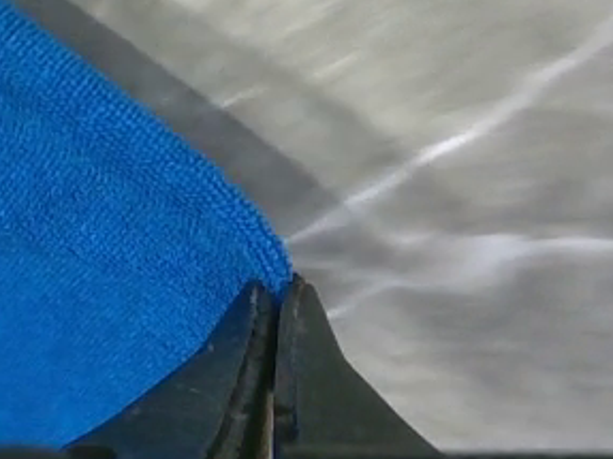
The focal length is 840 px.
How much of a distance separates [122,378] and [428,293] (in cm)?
6.7

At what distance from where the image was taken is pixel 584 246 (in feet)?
0.584

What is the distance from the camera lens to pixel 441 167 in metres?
0.172

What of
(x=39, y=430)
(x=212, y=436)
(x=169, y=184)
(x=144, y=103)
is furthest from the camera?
(x=39, y=430)

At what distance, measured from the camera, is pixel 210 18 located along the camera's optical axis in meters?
0.160

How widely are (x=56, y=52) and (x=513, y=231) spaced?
0.098 metres

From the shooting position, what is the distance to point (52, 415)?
0.613 ft

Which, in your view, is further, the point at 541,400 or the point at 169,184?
the point at 541,400

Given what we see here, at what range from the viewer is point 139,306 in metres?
0.163

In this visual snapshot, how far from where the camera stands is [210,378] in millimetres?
98

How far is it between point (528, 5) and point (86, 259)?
0.097m

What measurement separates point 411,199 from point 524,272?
30mm

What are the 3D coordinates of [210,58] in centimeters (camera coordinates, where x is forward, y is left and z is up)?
(16.4, 1.9, 3.3)

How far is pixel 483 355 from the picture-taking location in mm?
191

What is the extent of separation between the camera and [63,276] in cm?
16.4

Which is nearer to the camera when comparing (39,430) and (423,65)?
(423,65)

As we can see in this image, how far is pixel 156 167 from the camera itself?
14.6 centimetres

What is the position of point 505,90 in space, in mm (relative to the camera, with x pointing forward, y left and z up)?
(164, -39, 27)

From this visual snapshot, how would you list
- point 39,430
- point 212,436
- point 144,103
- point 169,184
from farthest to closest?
point 39,430
point 144,103
point 169,184
point 212,436

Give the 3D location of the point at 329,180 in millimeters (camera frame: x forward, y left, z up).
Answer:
(174, -5, 10)

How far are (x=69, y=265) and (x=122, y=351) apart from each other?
21 millimetres

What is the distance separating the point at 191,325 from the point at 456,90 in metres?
0.069

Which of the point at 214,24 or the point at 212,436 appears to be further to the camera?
the point at 214,24
